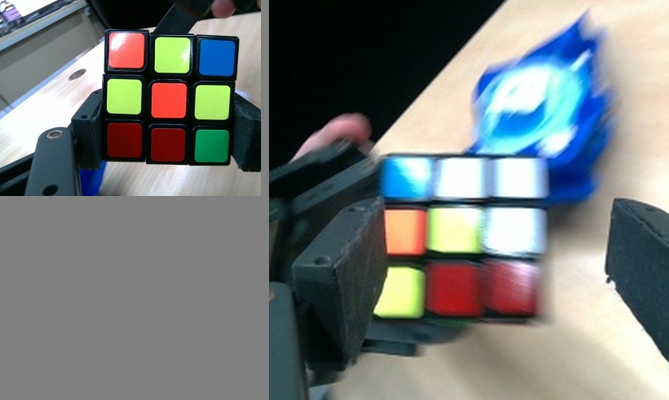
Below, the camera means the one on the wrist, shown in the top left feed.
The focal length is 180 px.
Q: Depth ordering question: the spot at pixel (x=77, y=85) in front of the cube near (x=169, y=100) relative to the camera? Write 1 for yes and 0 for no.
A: 0
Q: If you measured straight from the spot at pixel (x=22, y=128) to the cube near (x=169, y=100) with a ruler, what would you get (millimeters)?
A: 360
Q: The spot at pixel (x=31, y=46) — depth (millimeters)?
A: 1450
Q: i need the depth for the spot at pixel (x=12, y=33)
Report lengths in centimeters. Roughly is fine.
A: 136
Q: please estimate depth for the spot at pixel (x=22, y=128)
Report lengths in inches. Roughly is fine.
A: 14
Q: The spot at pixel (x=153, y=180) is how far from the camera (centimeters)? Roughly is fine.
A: 17
